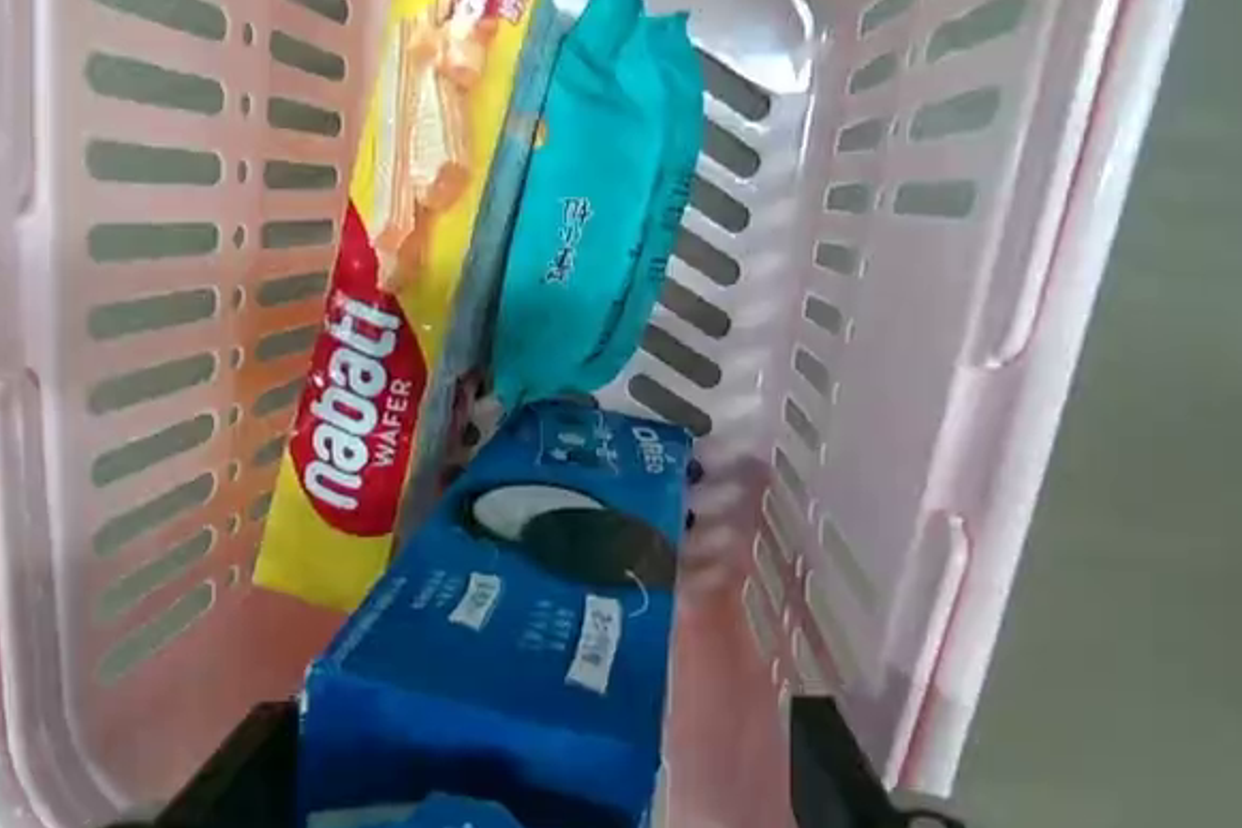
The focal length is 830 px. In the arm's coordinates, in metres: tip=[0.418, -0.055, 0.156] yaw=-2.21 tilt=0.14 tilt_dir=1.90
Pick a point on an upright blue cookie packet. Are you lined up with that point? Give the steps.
Upright blue cookie packet: pixel (501, 681)
Spot straight below the gripper: (554, 704)
Gap right in the image ≈ -0.006 m
Gap up in the image ≈ 0.014 m
Image right, in the arm's axes = (cos(yaw), sin(yaw)) = (cos(-2.21), sin(-2.21)) = (-0.597, -0.803)
Image up, in the arm's axes = (-sin(yaw), cos(yaw)) = (0.803, -0.597)
Move = gap right × image right + gap up × image up = -0.006 × (-0.597, -0.803) + 0.014 × (0.803, -0.597) = (0.015, -0.004) m
New position = tip + move = (0.418, -0.055) + (0.015, -0.004) = (0.433, -0.059) m
Length of the move = √(0.015² + (-0.004)²) = 0.016 m
Lined up (within 0.02 m)? 0.016 < 0.02, so yes
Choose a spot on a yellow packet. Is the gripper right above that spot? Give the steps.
Yellow packet: pixel (411, 262)
Spot straight below the gripper: (554, 704)
Gap right in the image ≈ -0.039 m
Gap up in the image ≈ 0.079 m
Image right, in the arm's axes = (cos(yaw), sin(yaw)) = (cos(-2.21), sin(-2.21)) = (-0.597, -0.803)
Image up, in the arm's axes = (-sin(yaw), cos(yaw)) = (0.803, -0.597)
Move = gap right × image right + gap up × image up = -0.039 × (-0.597, -0.803) + 0.079 × (0.803, -0.597) = (0.087, -0.016) m
New position = tip + move = (0.418, -0.055) + (0.087, -0.016) = (0.505, -0.071) m
Length of the move = √(0.087² + (-0.016)²) = 0.088 m
Lined up (within 0.02 m)? 0.088 ≥ 0.02, so no
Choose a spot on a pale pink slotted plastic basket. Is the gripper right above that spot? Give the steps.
Pale pink slotted plastic basket: pixel (1110, 219)
Spot straight below the gripper: (554, 704)
Gap right in the image ≈ 0.090 m
Gap up in the image ≈ 0.088 m
Image right, in the arm's axes = (cos(yaw), sin(yaw)) = (cos(-2.21), sin(-2.21)) = (-0.597, -0.803)
Image up, in the arm's axes = (-sin(yaw), cos(yaw)) = (0.803, -0.597)
Move = gap right × image right + gap up × image up = 0.090 × (-0.597, -0.803) + 0.088 × (0.803, -0.597) = (0.017, -0.125) m
New position = tip + move = (0.418, -0.055) + (0.017, -0.125) = (0.435, -0.180) m
Length of the move = √(0.017² + (-0.125)²) = 0.126 m
Lined up (within 0.02 m)? 0.126 ≥ 0.02, so no
